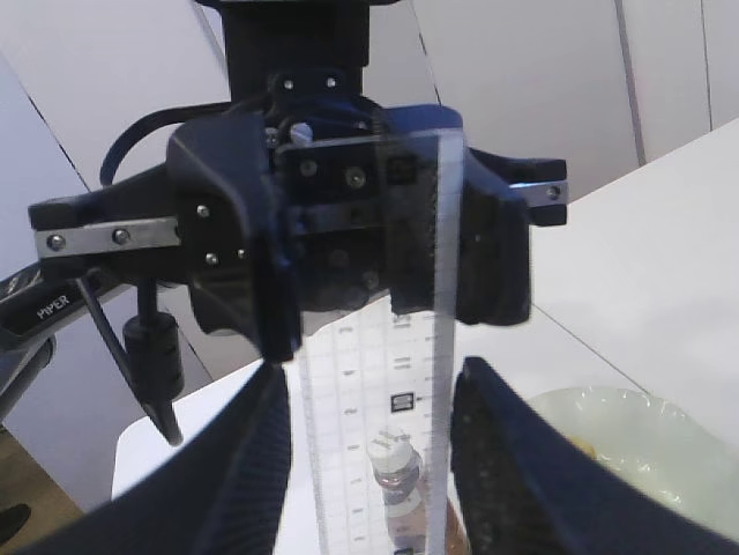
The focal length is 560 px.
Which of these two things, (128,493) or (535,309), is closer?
(128,493)

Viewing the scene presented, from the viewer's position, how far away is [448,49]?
47.61 inches

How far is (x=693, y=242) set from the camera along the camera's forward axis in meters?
0.765

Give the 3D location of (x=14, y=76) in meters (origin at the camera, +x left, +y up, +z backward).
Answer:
(0.653, 0.328, -1.045)

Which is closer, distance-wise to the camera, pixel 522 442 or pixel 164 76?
pixel 522 442

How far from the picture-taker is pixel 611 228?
33.76 inches

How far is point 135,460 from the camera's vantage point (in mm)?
809

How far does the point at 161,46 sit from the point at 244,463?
1.136 metres

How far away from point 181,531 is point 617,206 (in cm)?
94.3

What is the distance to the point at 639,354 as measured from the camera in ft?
2.086

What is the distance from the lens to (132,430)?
2.880 ft

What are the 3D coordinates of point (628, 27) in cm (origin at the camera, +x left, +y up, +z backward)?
(-55.8, 49.6, -124.0)

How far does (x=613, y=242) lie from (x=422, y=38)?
616mm

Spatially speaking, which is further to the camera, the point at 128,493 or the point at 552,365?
the point at 552,365

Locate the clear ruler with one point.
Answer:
(374, 348)

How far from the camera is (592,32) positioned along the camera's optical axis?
1.249m

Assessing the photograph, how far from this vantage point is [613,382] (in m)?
0.616

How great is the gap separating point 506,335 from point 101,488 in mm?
1284
